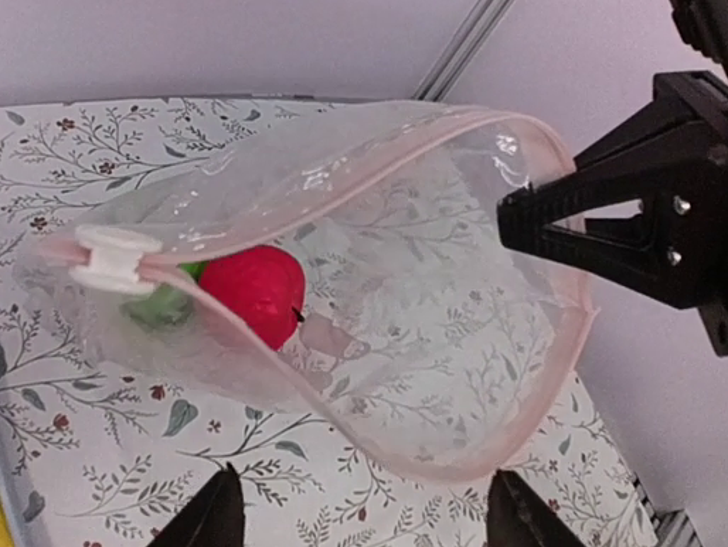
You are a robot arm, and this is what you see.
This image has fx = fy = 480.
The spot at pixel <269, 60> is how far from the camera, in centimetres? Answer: About 54.4 centimetres.
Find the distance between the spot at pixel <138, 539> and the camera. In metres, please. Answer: About 0.270 metres.
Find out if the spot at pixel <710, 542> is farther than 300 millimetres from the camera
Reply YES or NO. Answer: YES.
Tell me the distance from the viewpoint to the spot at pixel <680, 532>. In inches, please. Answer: About 19.2 inches.
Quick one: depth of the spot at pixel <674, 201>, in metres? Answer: About 0.129 metres.
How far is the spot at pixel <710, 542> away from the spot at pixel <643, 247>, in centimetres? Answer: About 63.3 centimetres.
